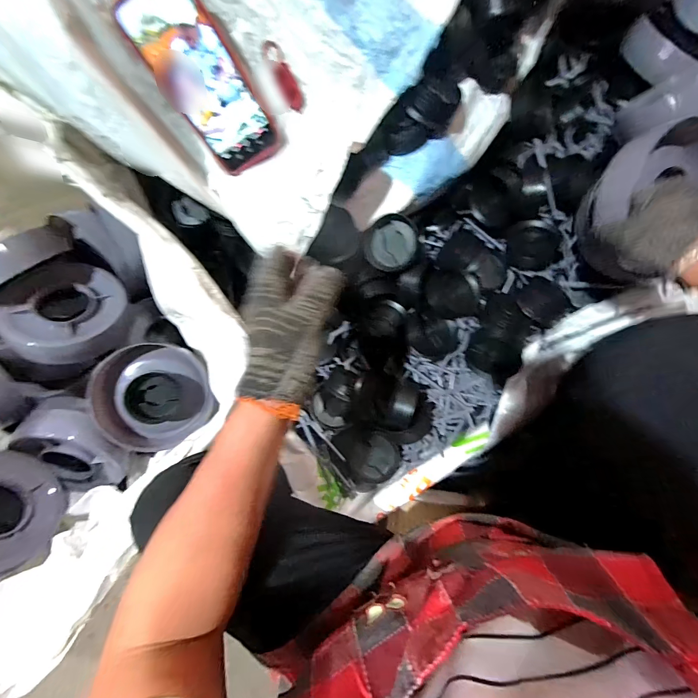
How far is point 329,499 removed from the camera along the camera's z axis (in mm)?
520

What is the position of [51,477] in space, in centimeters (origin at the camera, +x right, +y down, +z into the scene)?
(-43.8, 18.8, 51.5)

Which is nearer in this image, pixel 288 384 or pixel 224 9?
pixel 288 384

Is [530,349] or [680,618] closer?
[680,618]

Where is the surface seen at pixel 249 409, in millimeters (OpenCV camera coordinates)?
(-73, 44, 256)

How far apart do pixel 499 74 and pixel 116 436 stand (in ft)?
2.49

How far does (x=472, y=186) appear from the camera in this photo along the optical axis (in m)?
0.53

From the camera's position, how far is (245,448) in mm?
254

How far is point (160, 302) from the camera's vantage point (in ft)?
1.81

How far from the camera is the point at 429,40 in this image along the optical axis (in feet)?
1.30

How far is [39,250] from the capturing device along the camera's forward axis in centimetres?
50.5

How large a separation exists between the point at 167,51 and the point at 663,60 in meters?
0.61

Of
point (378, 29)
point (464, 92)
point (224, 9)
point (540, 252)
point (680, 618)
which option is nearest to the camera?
point (680, 618)

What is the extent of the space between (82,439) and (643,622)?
2.102ft

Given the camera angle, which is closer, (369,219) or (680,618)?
(680,618)

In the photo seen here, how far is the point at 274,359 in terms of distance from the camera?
0.25 meters

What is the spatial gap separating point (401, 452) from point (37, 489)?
52.8 centimetres

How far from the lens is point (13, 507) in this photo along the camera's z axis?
469mm

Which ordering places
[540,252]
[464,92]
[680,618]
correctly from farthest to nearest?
1. [540,252]
2. [464,92]
3. [680,618]

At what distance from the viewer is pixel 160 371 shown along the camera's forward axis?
0.51 meters

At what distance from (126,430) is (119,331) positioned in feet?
0.50

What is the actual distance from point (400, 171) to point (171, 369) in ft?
1.41

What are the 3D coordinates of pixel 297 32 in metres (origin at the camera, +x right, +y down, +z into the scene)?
(-0.055, -0.340, 0.376)
